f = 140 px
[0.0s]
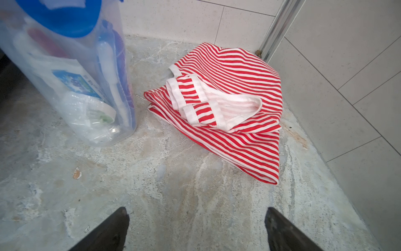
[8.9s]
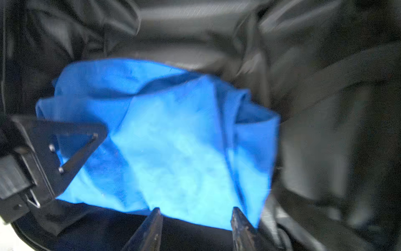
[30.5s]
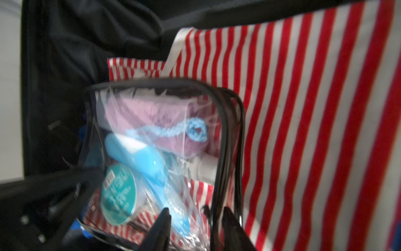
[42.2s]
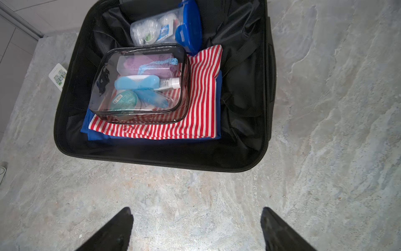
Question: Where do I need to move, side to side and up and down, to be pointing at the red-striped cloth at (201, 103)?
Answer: Right: 0.7 in / up: 0.7 in.

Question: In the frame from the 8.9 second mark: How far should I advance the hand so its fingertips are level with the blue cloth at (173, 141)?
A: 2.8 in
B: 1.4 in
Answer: A

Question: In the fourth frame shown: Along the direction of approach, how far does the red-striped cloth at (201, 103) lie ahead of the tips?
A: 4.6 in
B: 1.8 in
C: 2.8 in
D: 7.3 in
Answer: D

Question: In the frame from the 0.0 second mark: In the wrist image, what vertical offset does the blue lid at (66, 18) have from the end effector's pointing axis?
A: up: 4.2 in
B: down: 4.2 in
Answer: A

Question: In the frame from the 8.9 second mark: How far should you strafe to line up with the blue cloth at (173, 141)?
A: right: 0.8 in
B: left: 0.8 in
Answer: B

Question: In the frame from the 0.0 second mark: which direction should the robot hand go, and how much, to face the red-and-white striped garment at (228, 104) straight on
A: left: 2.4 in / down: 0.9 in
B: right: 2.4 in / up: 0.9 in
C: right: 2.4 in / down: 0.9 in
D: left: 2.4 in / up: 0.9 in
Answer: B

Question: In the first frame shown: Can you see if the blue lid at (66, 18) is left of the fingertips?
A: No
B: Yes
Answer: B

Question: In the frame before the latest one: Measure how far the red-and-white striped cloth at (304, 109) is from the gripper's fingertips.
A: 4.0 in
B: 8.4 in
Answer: A

